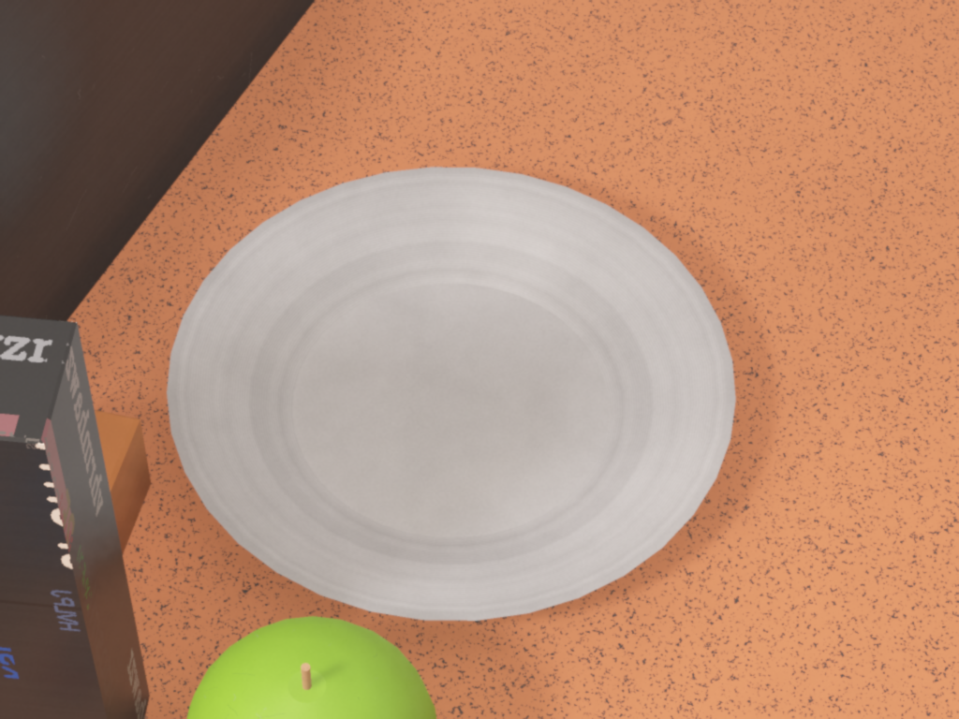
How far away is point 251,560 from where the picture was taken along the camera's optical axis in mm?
710

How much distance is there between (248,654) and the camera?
24.39 inches

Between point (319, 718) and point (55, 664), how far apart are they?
7.1 cm

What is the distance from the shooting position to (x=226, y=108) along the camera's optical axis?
825 mm

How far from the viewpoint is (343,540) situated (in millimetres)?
703

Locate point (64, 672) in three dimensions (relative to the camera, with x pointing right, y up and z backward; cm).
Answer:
(-11.0, -8.3, -59.8)

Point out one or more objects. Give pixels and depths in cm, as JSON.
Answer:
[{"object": "plate", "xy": [450, 393], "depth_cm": 74.7}]

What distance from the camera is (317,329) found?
76.1cm

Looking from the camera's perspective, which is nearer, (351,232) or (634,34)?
(351,232)

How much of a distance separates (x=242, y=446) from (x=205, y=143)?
145 mm

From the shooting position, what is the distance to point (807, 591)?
707 millimetres

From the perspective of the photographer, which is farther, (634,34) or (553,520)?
(634,34)

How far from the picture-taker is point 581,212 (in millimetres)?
778

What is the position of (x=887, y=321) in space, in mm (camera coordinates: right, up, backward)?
(140, 13, -774)

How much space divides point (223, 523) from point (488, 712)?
0.329ft

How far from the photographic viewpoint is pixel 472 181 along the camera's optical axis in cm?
78.5

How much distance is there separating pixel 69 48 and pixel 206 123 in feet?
0.394

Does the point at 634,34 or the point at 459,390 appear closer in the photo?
the point at 459,390
